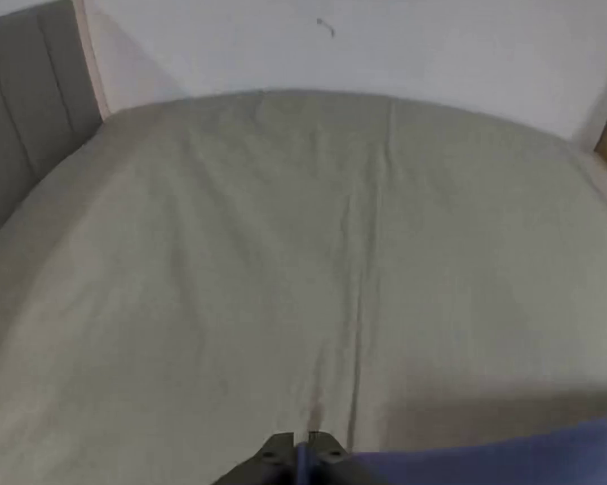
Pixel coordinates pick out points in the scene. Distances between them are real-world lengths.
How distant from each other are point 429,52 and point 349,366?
2.576ft

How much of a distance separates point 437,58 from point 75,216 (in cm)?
83.1

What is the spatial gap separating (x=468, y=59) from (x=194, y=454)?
94.2 cm

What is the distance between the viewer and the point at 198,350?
23.5 cm

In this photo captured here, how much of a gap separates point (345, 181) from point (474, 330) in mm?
248

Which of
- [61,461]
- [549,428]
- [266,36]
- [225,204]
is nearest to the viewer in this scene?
[61,461]

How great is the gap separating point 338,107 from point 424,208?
37.0 centimetres

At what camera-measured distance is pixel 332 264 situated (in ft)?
1.001

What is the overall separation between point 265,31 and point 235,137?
358 millimetres

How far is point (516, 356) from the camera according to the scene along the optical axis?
0.757 ft

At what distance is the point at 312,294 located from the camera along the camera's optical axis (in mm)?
278

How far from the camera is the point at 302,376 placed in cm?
22.1

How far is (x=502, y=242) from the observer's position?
0.343 metres

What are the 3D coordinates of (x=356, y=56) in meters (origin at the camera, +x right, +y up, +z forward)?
(0.127, 0.462, 0.708)

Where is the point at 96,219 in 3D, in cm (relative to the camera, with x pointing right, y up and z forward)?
(-27.0, 4.1, 36.8)

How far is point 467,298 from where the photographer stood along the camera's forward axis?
0.279 meters

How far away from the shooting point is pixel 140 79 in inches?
28.43

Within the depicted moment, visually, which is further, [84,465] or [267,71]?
[267,71]

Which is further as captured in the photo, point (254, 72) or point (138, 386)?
point (254, 72)

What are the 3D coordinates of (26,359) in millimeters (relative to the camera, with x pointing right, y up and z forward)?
(-268, -97, 217)

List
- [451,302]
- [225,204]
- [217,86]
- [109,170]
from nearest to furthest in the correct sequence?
[451,302] < [225,204] < [109,170] < [217,86]

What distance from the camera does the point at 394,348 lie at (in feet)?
0.783

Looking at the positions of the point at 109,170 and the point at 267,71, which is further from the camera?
the point at 267,71
